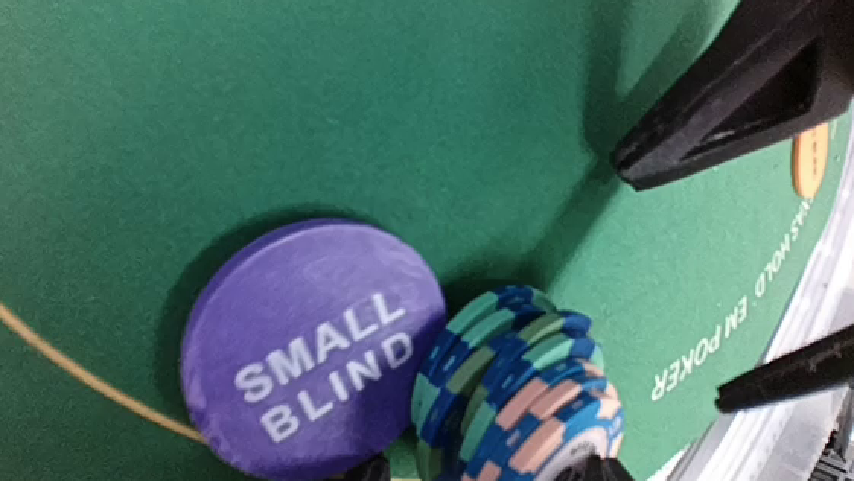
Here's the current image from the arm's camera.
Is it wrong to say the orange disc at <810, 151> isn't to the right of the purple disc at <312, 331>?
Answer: yes
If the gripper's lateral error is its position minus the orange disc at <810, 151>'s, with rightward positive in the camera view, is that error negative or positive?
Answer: negative
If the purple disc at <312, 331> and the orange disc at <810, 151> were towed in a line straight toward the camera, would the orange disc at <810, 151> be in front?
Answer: no
